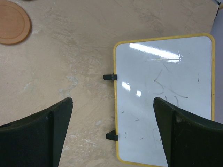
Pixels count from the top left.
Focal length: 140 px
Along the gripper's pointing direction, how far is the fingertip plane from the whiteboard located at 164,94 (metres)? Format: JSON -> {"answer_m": 0.093}
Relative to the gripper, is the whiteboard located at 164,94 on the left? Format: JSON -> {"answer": false}
